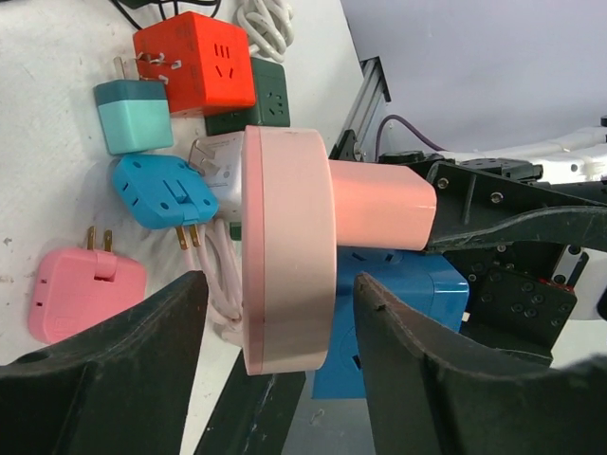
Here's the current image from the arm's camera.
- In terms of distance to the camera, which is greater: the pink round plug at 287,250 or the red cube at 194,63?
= red cube
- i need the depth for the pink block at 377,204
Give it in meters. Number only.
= 0.160
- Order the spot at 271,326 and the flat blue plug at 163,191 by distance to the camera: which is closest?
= spot at 271,326
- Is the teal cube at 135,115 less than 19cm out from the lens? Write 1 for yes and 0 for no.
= 0
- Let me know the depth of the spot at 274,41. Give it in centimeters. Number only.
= 37.5
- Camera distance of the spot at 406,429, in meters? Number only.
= 0.074
